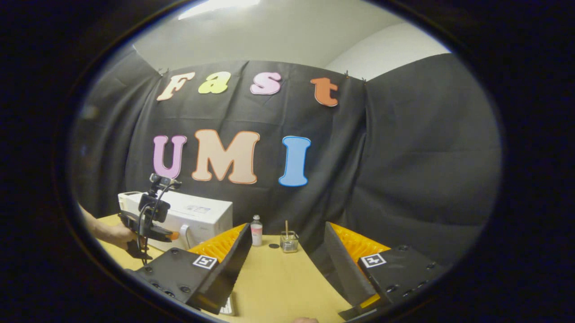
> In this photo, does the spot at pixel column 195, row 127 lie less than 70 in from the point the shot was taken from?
yes
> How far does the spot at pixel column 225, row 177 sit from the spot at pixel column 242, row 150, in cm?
Somewhere around 18.9 cm.
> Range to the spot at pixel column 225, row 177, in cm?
Roughly 71.7 cm.
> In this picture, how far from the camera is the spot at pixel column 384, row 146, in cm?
It's about 68.7 cm away.
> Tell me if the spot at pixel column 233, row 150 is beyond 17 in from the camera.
yes
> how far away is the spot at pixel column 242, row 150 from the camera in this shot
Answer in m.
Approximately 0.740 m.
